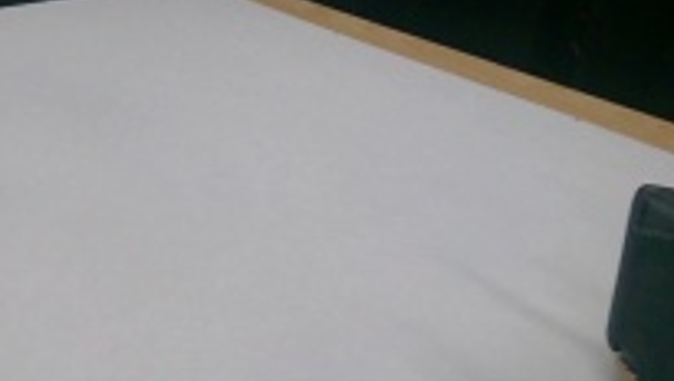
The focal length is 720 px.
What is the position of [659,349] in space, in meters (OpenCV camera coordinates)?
(0.035, 0.018, 0.089)

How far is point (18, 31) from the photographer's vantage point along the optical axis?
0.497 meters

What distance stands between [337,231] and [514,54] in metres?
1.421

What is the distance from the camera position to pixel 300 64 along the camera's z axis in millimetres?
500

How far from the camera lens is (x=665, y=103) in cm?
198.2

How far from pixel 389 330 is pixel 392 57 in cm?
30.6

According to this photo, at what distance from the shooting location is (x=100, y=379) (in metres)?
0.221

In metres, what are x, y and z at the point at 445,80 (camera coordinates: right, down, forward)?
(0.070, -0.075, 0.502)

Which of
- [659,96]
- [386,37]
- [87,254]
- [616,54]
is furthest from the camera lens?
[659,96]

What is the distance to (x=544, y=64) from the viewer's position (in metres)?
1.660

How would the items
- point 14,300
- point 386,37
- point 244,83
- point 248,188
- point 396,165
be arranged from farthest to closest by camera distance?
point 386,37 → point 244,83 → point 396,165 → point 248,188 → point 14,300

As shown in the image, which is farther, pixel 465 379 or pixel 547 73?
pixel 547 73

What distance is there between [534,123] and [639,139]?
7.2cm

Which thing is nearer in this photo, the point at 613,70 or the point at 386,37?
the point at 386,37

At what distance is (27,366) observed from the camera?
220 millimetres

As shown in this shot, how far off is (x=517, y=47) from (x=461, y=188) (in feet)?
4.436

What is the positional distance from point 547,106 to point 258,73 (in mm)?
195

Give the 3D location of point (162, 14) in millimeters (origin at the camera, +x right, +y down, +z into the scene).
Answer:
(-143, -146, 571)

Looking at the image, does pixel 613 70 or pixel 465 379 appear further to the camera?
pixel 613 70

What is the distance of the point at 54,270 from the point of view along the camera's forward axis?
265 millimetres

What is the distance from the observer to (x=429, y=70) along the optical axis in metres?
0.517

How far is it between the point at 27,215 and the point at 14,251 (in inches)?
1.12

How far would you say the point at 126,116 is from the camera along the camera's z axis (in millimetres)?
393
